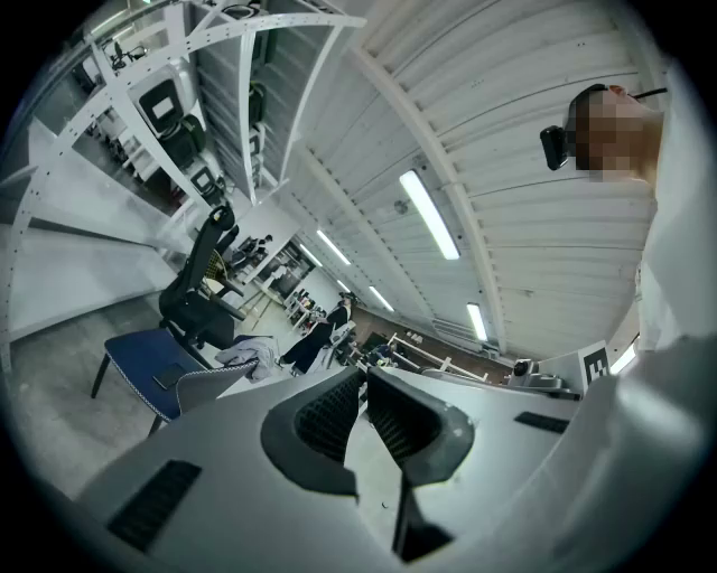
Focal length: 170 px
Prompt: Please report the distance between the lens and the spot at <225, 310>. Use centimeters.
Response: 80.9

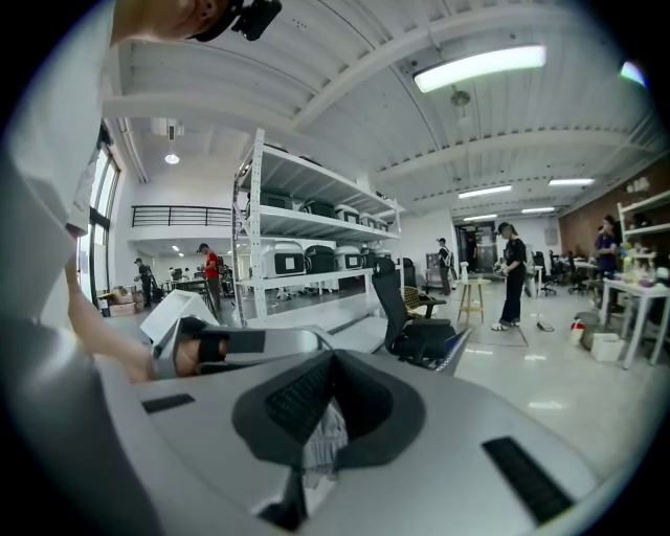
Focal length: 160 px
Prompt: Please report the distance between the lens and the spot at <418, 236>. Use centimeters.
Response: 485.5

